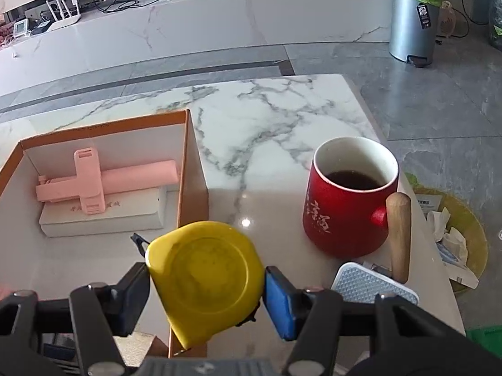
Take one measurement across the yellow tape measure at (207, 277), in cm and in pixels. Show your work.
Real span ≈ 3.9 cm
Endpoints: (161, 300), (257, 254)
Apparent span = √((257 - 161)² + (300 - 254)²) = 106 px
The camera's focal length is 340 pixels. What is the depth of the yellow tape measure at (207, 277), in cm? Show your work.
Distance from the camera = focal length · real span / apparent span = 340 · 3.9 / 106 = 12.5 cm
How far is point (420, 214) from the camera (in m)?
0.339
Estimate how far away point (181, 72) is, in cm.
156.9
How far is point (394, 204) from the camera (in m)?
0.238
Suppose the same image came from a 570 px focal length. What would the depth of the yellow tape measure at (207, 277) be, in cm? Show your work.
Distance from the camera = focal length · real span / apparent span = 570 · 3.9 / 106 = 21.0 cm
